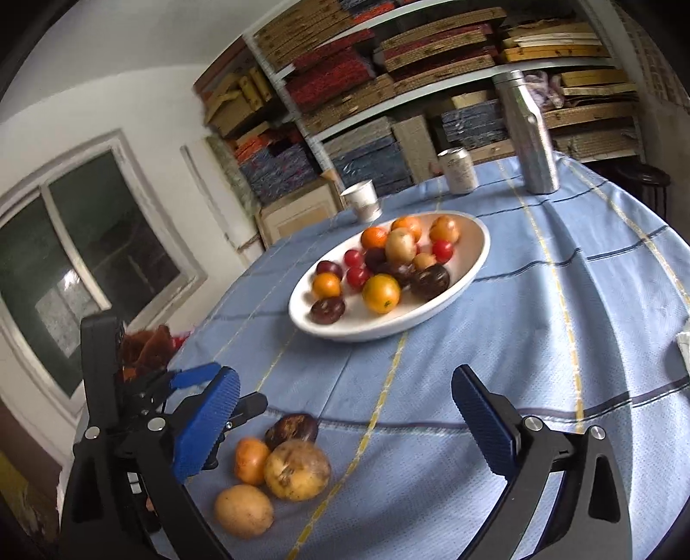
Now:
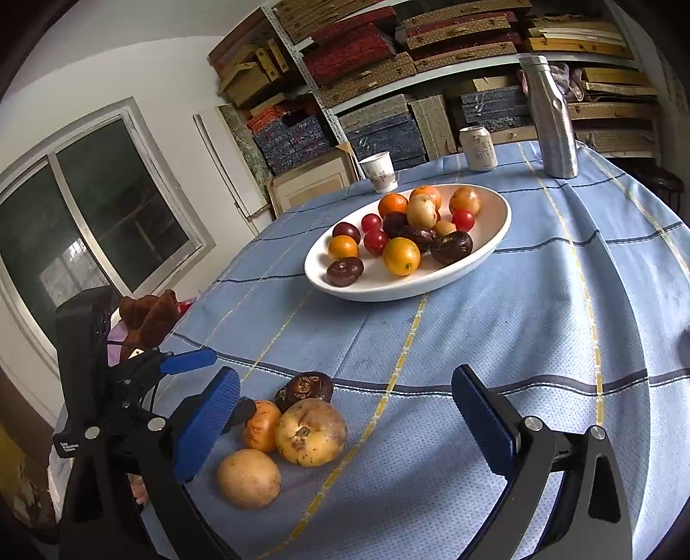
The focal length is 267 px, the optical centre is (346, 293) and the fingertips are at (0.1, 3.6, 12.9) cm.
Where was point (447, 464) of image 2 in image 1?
[424, 498]
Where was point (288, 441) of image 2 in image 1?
[275, 479]
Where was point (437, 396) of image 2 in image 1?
[415, 433]
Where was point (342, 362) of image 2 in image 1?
[327, 402]
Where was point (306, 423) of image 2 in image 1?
[290, 462]
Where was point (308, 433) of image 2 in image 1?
[293, 472]
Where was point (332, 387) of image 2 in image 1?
[317, 427]
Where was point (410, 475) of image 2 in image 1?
[391, 507]
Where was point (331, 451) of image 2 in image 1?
[316, 486]
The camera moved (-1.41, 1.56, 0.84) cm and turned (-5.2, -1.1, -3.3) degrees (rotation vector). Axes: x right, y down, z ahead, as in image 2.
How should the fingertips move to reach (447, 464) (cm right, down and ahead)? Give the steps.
Match in image 1: (424, 498)
Lens distortion: too large to triangulate
Depth by eye ~ 11.8 cm
Right of the camera ~ 5.6 cm
Down from the camera ~ 9.5 cm
Offset = (right, down, depth) - fingertips = (5.6, 9.5, 11.8) - (0.1, 3.6, 12.9) = (5.5, 5.9, -1.1) cm
Between the fingers? no
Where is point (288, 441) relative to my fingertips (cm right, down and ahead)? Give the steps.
Match in image 1: (275, 479)
Lens distortion: too large to triangulate
Depth by eye ~ 13.8 cm
Right of the camera ~ -3.5 cm
Down from the camera ~ 8.8 cm
Offset = (right, down, depth) - fingertips = (-3.5, 8.8, 13.8) - (0.1, 3.6, 12.9) = (-3.6, 5.2, 0.9) cm
Between the fingers? no
